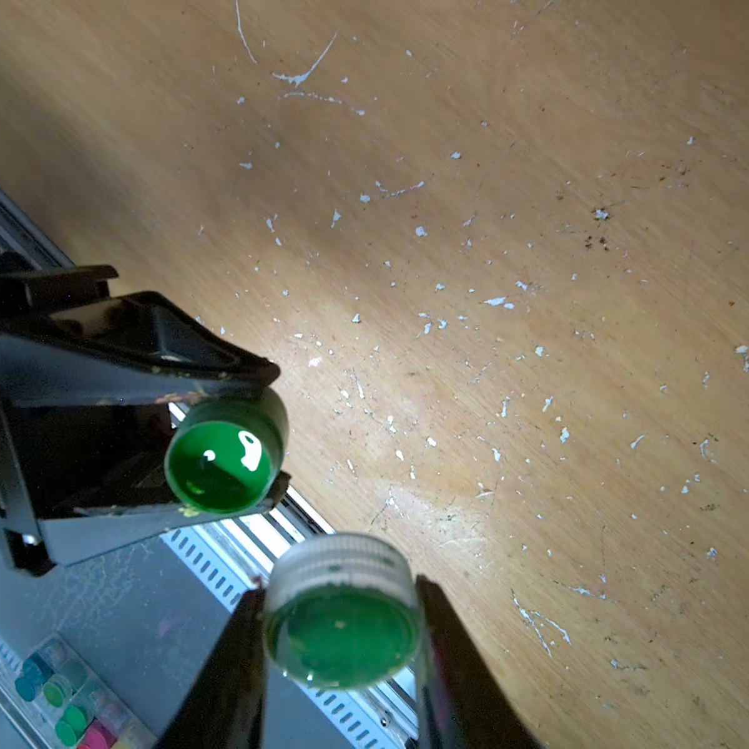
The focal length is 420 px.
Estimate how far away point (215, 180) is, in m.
0.356
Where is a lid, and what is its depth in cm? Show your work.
Location: (336, 565)
Opposite edges: (263, 620), (421, 603)
Span in the image = √((421 - 263)² + (620 - 603)²) = 159 px
Physical span ≈ 3.0 cm
Depth = focal length · physical span / span in the image = 420 · 3.0 / 159 = 7.9 cm
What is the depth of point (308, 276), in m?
0.345
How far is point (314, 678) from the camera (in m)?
0.080
